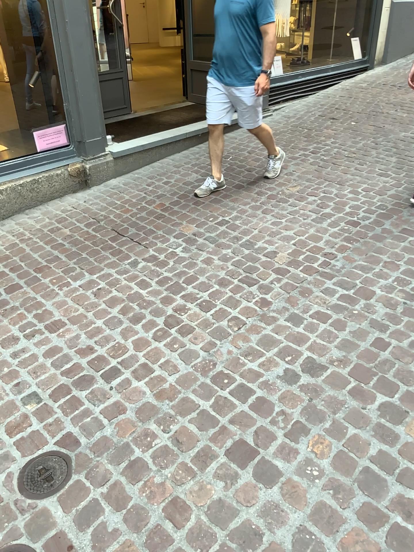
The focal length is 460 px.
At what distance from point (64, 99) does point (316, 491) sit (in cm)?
332

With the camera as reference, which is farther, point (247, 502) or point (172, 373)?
point (172, 373)

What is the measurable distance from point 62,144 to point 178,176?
1006 mm

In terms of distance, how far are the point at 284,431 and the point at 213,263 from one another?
1.29m

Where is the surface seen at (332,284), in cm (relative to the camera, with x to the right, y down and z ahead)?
(71, 8, 258)

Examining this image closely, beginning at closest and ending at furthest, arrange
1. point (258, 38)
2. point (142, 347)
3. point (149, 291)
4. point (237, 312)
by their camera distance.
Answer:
point (142, 347) → point (237, 312) → point (149, 291) → point (258, 38)

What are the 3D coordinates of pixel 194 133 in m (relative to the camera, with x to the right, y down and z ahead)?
(-0.12, -1.41, 4.72)

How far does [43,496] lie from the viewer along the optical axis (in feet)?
5.40

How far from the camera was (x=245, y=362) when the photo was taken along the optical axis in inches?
84.1

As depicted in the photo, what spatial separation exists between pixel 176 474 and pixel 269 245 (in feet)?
5.48

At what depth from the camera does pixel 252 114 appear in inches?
137

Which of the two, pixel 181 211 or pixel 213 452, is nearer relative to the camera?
pixel 213 452

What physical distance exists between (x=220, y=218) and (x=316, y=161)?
1.31 meters

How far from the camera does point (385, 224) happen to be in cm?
308

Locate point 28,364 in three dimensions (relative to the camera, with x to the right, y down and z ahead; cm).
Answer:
(-86, 46, 221)

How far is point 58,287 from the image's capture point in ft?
9.01

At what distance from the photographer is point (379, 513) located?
1.50 meters

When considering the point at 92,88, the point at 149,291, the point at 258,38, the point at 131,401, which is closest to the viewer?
the point at 131,401

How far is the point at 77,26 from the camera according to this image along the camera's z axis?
339cm

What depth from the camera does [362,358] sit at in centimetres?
209

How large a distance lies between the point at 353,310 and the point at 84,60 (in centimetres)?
276

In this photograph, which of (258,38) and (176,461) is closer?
(176,461)

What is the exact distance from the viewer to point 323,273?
8.77ft
